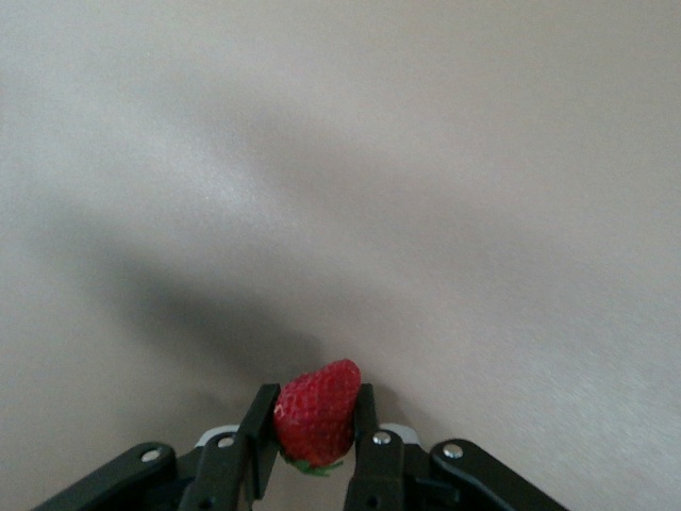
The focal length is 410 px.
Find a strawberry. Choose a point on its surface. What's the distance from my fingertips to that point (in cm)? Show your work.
Where the fingertips would meet: at (316, 407), depth ≈ 16.4 cm
Strawberry: at (316, 413), depth ≈ 12.8 cm
Ahead = object depth − fingertip depth = 12.8 − 16.4 = -3.6 cm
Right of the fingertips ≈ 0.3 cm
Down from the fingertips ≈ -1.1 cm
Total distance = √(ahead² + right² + down²) = √((-3.6)² + 0.3² + (-1.1)²) = 3.8 cm
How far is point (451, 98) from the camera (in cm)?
19.6
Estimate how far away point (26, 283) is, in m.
0.23
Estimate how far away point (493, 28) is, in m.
0.20
